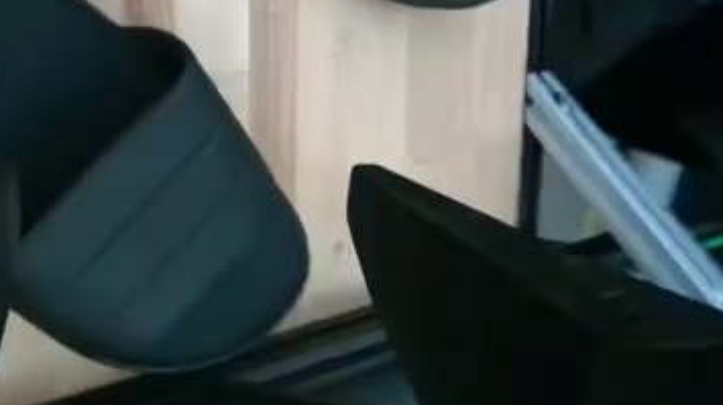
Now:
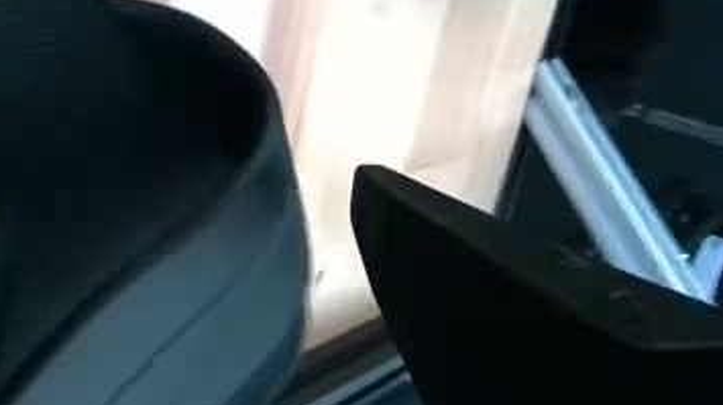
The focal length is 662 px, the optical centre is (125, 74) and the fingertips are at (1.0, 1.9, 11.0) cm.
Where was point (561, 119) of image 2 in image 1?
[555, 121]
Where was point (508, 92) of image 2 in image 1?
[497, 98]
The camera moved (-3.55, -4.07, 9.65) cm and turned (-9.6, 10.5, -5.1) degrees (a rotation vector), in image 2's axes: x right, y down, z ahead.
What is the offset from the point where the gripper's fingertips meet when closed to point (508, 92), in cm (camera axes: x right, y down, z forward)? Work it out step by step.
Match in image 1: (497, 98)
Lens distortion: small
Corrected for the turn = (497, 98) rotated by (9.6, -10.5, 5.1) degrees = (353, 14)
Shift in x = 353 - 508 = -155 px
Pixels from centre = 353 - 125 = 228 px
Depth = (focal length · move right - pixels from centre · move ahead) / shift = (662 · (-3.55) - 228 · 9.65) / (-155) = (-2350.1 - 2200.2) / (-155) = -4550.3 / (-155) = 29.4 cm
Right of the camera ≈ 17.2 cm
Down from the camera ≈ 0.8 cm
From the fingertips = (right, down, depth) - fingertips = (17.2, 0.8, 29.4) - (1.0, 1.9, 11.0) = (16.2, -1.1, 18.4) cm
Between the fingers? no
